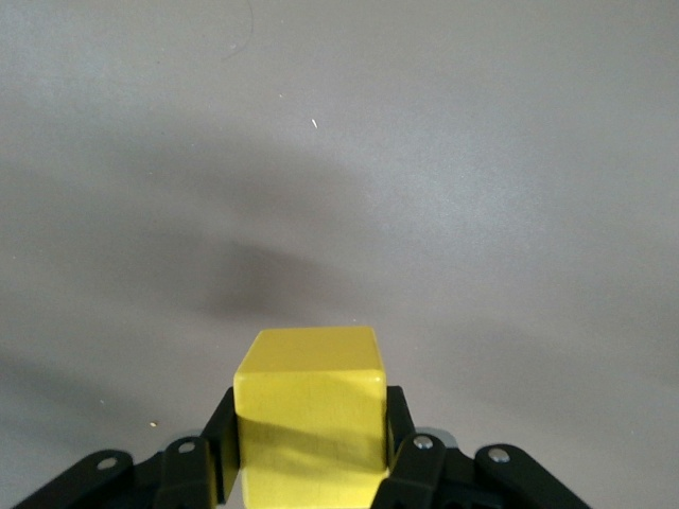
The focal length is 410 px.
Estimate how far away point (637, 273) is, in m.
0.31
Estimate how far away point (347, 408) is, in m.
0.13
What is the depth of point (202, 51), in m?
0.28
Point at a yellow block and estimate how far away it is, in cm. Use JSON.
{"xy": [310, 386], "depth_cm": 13.1}
